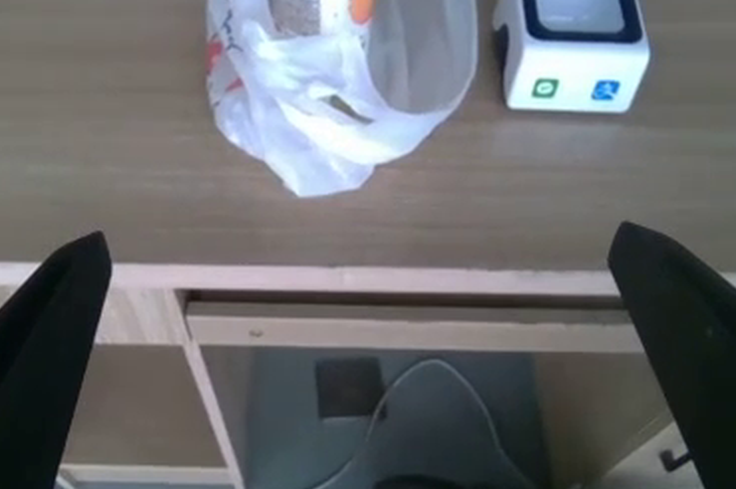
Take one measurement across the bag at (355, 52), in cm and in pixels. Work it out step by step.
Real span ~ 20.5 cm
Endpoints: (209, 52), (476, 52)
Span in pixels = 476 - 209 = 267 px
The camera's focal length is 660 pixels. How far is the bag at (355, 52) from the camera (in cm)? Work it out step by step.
Distance = focal length * real span / span in pixels = 660 * 20.5 / 267 = 50.7 cm
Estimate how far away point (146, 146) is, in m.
0.497
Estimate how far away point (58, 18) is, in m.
0.582
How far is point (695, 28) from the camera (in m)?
0.578
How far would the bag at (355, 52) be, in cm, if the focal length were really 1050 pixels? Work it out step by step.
Distance = focal length * real span / span in pixels = 1050 * 20.5 / 267 = 80.6 cm
